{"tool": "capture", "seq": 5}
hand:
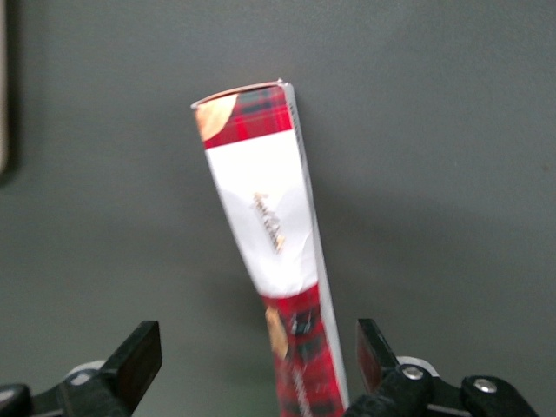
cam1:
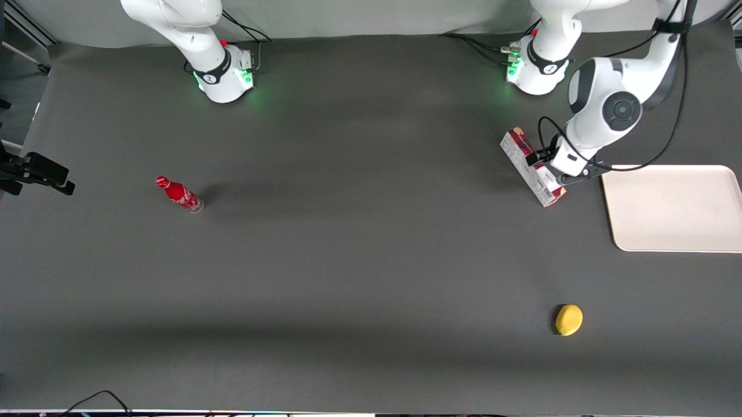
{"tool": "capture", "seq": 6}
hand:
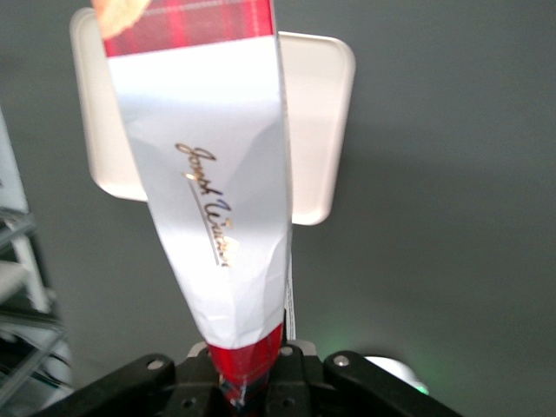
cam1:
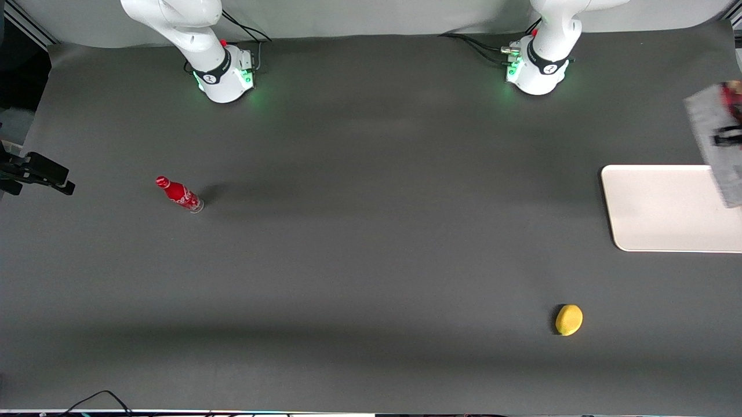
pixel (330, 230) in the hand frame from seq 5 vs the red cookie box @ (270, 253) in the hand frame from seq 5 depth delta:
84 millimeters.
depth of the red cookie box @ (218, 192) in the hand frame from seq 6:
72 millimeters.
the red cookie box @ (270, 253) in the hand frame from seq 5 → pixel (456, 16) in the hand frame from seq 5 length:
169 millimeters.
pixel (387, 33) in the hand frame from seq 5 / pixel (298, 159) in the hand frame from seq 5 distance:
107 millimeters.
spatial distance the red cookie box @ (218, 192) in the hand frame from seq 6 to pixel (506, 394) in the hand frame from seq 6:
754 millimeters.
